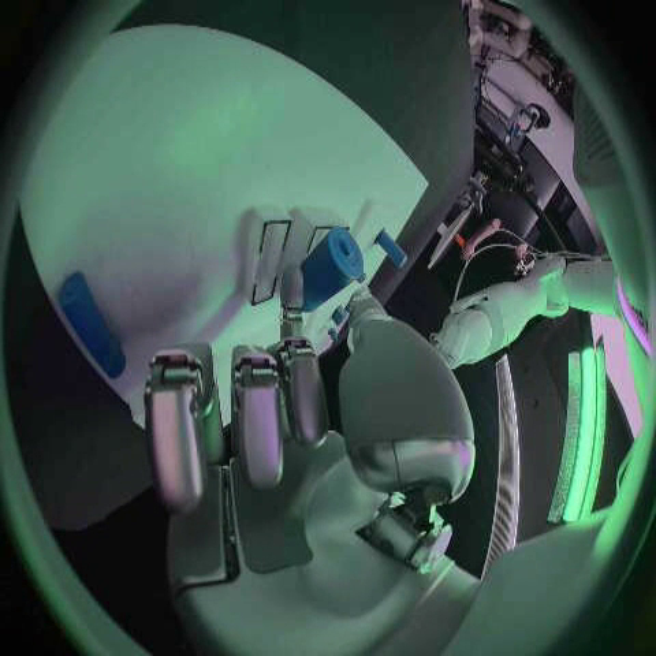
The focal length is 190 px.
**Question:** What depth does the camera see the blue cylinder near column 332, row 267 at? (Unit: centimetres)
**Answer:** I'd say 10.9 centimetres.

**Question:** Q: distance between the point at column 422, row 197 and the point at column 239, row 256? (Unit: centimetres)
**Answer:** Roughly 30.7 centimetres in a straight line.

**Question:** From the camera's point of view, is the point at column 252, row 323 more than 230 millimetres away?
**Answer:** No

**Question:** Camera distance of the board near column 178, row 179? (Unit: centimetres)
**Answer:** It's about 5.3 centimetres away.

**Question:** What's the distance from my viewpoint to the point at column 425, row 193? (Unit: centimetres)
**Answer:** Somewhere near 25.5 centimetres.

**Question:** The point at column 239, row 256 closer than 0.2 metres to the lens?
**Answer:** Yes

